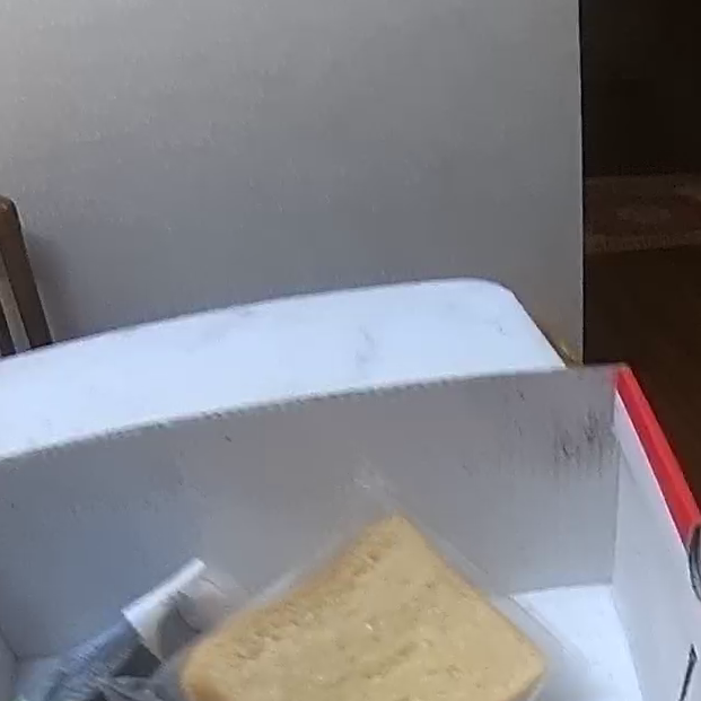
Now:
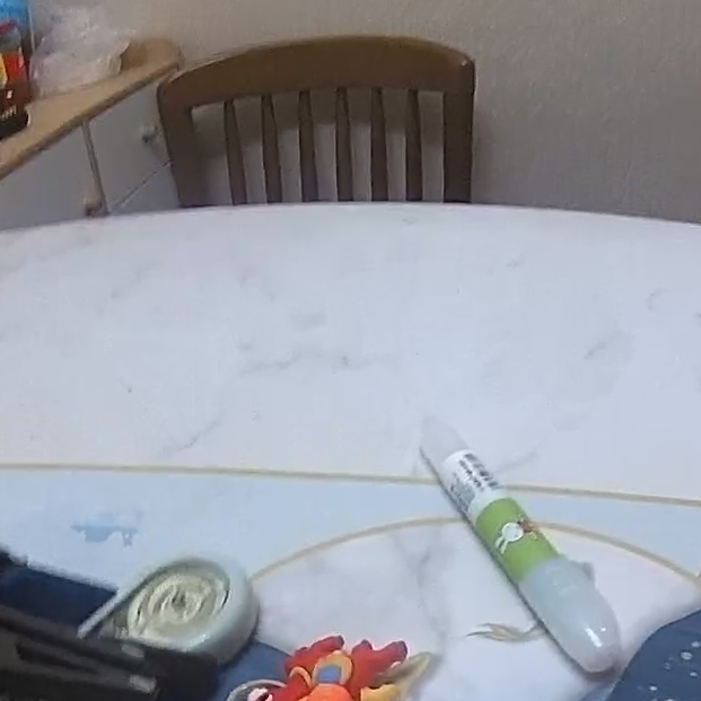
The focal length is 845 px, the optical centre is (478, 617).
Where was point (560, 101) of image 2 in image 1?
[109, 208]
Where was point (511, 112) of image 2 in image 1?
[70, 232]
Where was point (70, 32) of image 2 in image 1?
out of view
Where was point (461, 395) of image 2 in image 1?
out of view
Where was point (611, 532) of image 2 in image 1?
out of view
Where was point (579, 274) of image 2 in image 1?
out of view
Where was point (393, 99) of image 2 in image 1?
out of view
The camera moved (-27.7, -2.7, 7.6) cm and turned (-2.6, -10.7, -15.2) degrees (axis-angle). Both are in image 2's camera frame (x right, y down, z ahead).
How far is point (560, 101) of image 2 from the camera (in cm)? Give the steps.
Same point in image 1: (109, 208)
Lens distortion: too large to triangulate
Estimated depth ≈ 101.7 cm
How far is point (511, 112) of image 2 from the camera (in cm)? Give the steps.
Same point in image 1: (70, 232)
Lens distortion: too large to triangulate
Estimated depth ≈ 103.5 cm
